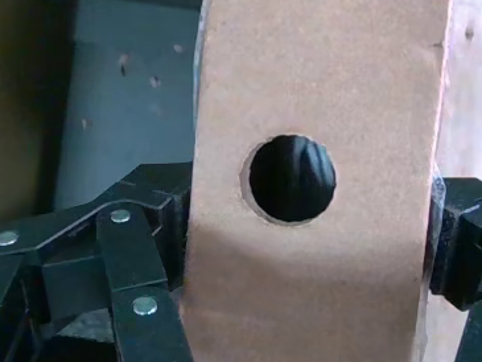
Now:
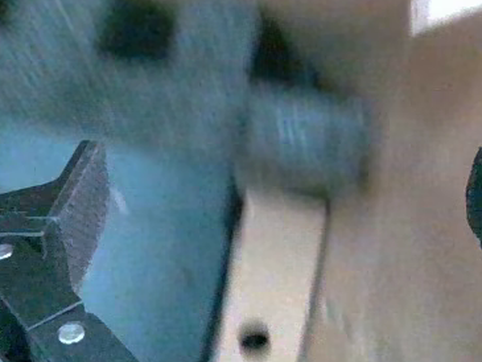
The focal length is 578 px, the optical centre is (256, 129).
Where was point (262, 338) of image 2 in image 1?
[286, 145]
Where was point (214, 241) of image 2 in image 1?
hidden
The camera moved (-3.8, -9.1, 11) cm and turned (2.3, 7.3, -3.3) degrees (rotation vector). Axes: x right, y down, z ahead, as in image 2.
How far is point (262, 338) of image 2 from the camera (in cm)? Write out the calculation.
Match in image 1: (286, 145)
Lens distortion: small
With the camera's turn undone = (286, 145) rotated by (-2.3, -7.3, 3.3) degrees = (211, 168)
Shift in y = 168 - 338 = -170 px
Pixels from centre = 168 - 129 = 39 px
Depth = (focal length * move down - pixels from centre * move ahead) / shift = (578 * (-9.1) - 39 * 11) / (-170) = (-5259.8 - 429) / (-170) = -5688.8 / (-170) = 33.5 cm
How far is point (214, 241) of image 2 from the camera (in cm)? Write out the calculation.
Match in image 1: hidden, so can't triangulate
Estimated depth ≈ 36.3 cm
